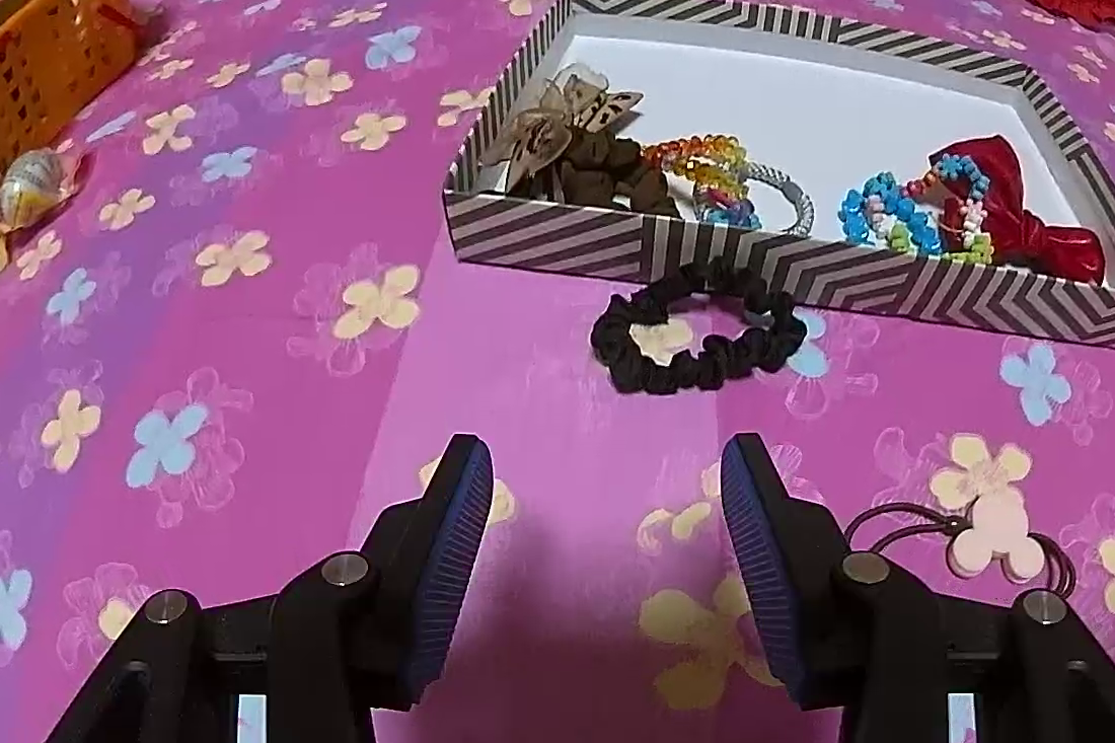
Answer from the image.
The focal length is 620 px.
### Does a 5.9 centimetres opening suffice to grasp the black fabric scrunchie at column 762, row 347 across its width?
Options: No | Yes
Yes

### Straight-line distance, the red bow at column 1061, row 251 to the striped cardboard tray at column 493, row 228?
Options: 2.4 centimetres | 25.5 centimetres | 11.6 centimetres | 5.3 centimetres
25.5 centimetres

### i need the depth for the pink flowered bedspread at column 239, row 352
Options: 126.0 centimetres | 39.4 centimetres | 70.4 centimetres | 22.0 centimetres
22.0 centimetres

### What would a ruler say the black fabric scrunchie at column 762, row 347 is, lengthwise?
Options: 32.0 centimetres | 66.9 centimetres | 7.3 centimetres | 15.3 centimetres
7.3 centimetres

